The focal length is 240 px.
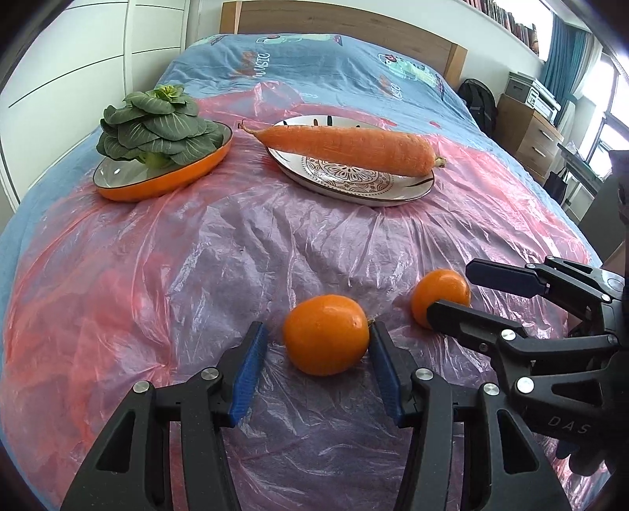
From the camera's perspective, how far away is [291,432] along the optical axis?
87 millimetres

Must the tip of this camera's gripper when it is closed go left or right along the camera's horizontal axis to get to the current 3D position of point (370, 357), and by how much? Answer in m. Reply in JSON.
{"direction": "right", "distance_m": 0.027}

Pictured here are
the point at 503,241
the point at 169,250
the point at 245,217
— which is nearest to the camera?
the point at 169,250

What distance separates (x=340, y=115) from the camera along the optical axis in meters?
0.32

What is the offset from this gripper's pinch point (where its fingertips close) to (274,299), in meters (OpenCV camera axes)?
(-0.022, -0.016, -0.003)

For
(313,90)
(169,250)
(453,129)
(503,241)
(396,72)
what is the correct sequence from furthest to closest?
1. (396,72)
2. (453,129)
3. (313,90)
4. (503,241)
5. (169,250)

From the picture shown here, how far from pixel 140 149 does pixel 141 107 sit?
0.136 ft

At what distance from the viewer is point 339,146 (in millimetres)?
206

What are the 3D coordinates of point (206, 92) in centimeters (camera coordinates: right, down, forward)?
(-28.4, -45.0, 46.1)

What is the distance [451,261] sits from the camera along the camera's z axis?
0.17 meters

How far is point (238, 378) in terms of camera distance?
2.94 inches

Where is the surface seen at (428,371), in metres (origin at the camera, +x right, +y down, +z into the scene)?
(0.041, 0.039, 0.075)

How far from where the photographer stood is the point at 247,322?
118 mm

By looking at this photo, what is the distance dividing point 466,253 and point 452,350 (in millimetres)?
90

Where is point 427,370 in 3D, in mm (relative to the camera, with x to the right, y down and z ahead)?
(41, 39, 76)

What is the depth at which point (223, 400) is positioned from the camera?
6.6 centimetres

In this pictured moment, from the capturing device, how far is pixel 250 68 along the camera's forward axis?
0.63m

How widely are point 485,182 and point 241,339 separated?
369mm

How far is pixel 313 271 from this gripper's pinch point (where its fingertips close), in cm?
3.4

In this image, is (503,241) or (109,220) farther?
(503,241)

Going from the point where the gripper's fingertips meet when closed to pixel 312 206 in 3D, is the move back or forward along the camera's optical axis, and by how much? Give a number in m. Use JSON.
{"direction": "forward", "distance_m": 0.052}

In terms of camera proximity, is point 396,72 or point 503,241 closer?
point 503,241

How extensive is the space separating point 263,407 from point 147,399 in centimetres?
5.4

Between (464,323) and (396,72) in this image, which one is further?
(396,72)

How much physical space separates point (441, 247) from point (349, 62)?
0.89 meters

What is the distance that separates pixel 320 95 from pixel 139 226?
0.53 metres

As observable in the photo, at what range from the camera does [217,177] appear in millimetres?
199
